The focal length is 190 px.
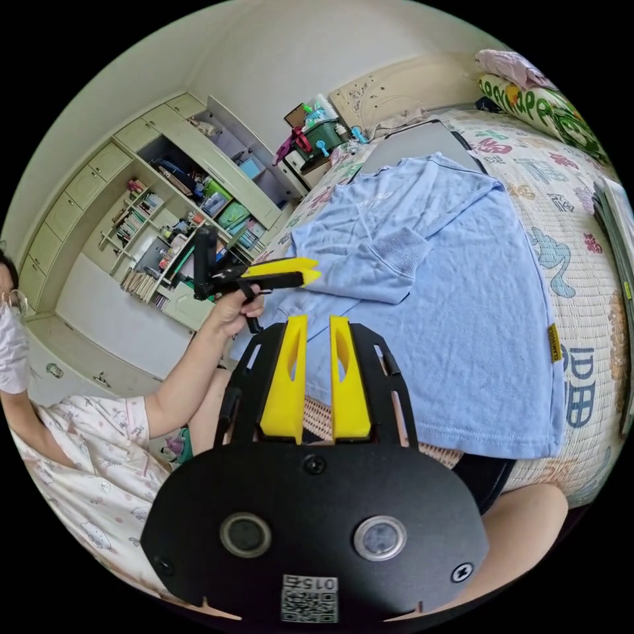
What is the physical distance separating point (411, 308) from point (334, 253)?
368mm

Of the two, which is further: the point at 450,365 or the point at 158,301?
the point at 158,301

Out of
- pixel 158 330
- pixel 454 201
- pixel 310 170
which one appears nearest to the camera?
pixel 454 201

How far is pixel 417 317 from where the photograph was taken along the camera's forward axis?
1.143 ft

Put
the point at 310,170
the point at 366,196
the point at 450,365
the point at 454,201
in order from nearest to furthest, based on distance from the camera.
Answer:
the point at 450,365, the point at 454,201, the point at 366,196, the point at 310,170

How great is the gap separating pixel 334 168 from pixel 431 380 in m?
2.453

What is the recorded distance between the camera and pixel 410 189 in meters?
0.551

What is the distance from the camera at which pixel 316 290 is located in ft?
1.834

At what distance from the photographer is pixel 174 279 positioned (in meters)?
3.090

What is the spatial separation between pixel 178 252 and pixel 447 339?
403.1 cm

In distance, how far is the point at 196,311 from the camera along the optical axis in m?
3.335

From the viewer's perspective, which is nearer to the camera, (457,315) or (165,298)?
(457,315)

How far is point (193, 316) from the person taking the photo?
331.5 cm

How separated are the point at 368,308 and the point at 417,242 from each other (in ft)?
0.732

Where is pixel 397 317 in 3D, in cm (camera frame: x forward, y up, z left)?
(37.9, 1.7, -18.5)

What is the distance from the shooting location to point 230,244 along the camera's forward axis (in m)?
3.037

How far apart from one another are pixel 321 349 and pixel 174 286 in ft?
12.975

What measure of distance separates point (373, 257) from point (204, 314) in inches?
145.18

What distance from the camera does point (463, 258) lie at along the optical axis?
1.075 ft

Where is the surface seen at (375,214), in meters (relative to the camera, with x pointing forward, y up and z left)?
(0.608, 0.422, -0.238)

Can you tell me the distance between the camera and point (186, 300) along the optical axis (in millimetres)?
3160

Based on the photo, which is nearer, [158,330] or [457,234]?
[457,234]

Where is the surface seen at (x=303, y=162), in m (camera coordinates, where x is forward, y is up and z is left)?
(2.666, 3.038, 0.172)
